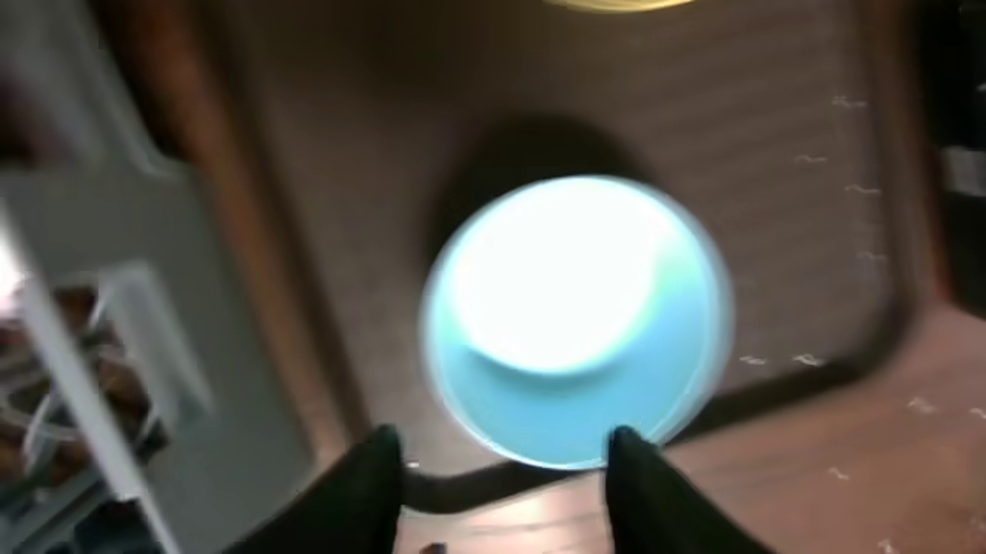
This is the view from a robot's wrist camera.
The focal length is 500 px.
How far is it from the fingertips to the blue bowl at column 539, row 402 in cm? 14.9
